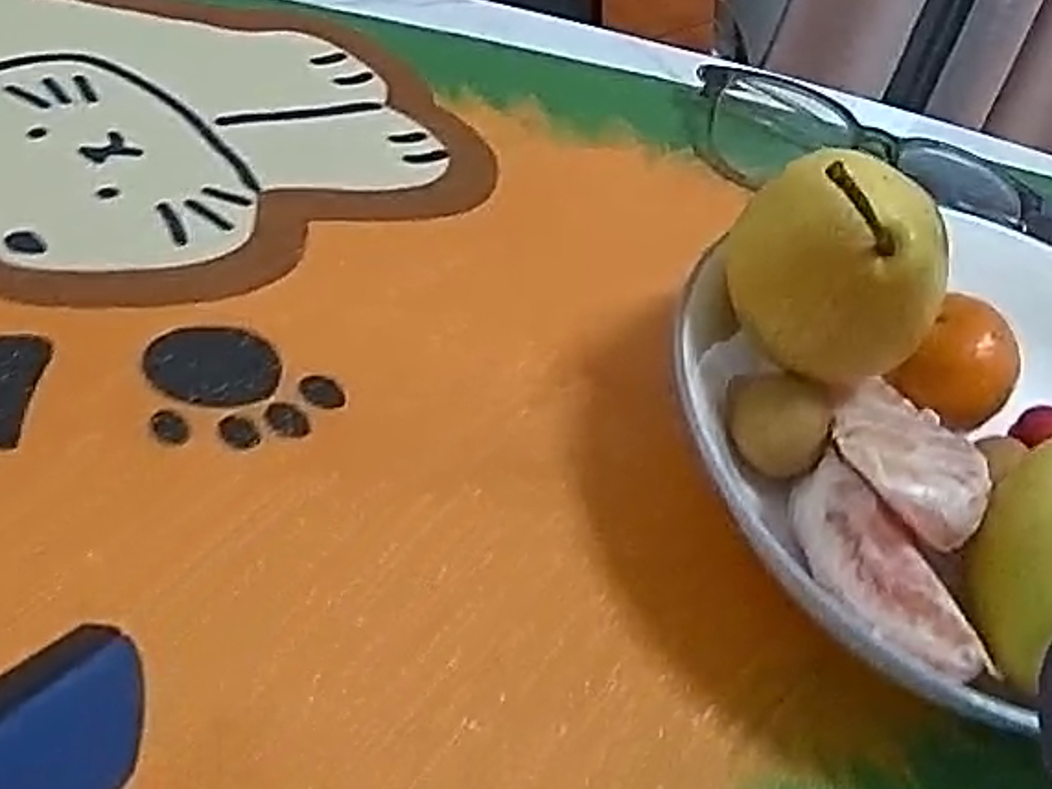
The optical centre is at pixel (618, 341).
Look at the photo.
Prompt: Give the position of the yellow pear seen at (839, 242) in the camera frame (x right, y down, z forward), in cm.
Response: (5.9, -1.7, 33.0)

